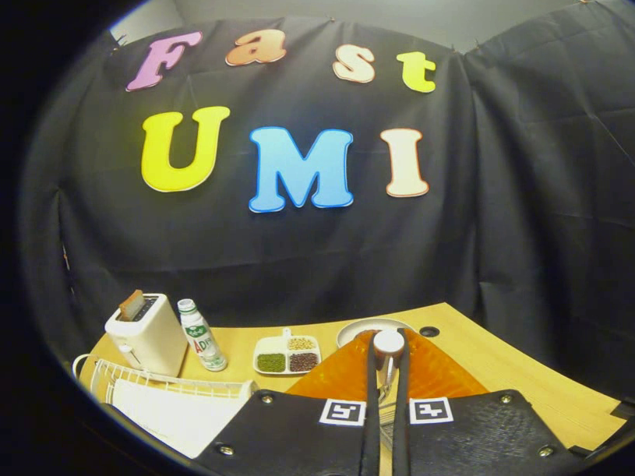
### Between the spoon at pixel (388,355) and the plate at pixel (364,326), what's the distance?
521mm

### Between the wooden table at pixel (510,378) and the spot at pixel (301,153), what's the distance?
874mm

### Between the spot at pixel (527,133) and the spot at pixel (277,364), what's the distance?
1121mm

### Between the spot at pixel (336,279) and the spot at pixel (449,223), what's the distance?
498mm

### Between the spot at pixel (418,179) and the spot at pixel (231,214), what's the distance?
662mm

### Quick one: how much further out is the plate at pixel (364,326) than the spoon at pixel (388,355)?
The plate at pixel (364,326) is farther by 481mm.

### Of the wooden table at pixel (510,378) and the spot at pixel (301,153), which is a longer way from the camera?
The spot at pixel (301,153) sits farther back.

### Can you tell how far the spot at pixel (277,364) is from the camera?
It's roughly 474mm from the lens.

